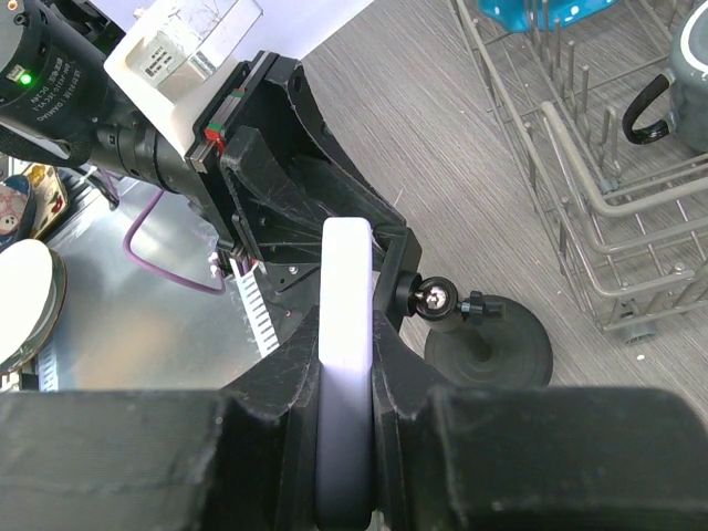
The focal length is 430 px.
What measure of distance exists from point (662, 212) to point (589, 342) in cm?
13.0

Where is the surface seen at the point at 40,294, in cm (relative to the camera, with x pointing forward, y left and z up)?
(66.3, 48.8, -4.6)

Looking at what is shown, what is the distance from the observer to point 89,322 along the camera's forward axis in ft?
2.17

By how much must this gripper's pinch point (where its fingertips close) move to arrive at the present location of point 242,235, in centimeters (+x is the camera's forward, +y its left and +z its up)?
(9.9, 6.2, 3.5)

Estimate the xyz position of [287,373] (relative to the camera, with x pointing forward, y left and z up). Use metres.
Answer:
(0.087, 0.014, -0.022)

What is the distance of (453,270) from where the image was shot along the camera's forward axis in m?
0.44

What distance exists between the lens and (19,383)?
64.3 centimetres

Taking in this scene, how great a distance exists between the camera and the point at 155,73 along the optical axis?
0.552 ft

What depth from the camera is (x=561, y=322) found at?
1.240ft

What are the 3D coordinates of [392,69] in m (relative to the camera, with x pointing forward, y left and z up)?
(0.570, -0.048, 0.259)

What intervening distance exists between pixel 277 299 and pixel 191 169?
1.068 ft

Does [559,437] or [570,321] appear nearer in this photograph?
[559,437]

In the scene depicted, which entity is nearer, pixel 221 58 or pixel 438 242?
pixel 221 58

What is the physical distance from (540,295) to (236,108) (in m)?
0.31

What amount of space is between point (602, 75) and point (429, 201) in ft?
0.70

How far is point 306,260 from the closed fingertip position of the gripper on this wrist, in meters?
0.13

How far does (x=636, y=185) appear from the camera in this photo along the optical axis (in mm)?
386

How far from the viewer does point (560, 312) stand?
381mm

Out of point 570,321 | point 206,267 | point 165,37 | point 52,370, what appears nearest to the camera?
point 165,37

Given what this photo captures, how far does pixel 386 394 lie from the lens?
75mm

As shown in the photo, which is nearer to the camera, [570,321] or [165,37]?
[165,37]

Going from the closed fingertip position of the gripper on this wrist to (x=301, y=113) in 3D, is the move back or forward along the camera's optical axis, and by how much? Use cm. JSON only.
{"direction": "forward", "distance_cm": 7.6}

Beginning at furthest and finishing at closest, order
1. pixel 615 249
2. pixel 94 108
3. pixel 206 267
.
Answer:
pixel 206 267
pixel 94 108
pixel 615 249

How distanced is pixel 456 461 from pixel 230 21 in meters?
0.18

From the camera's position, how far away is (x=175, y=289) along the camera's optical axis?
0.60 m

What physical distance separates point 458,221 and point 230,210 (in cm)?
28.0

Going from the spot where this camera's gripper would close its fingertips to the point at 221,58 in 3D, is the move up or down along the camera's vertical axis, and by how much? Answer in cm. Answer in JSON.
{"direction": "up", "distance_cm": 9.8}
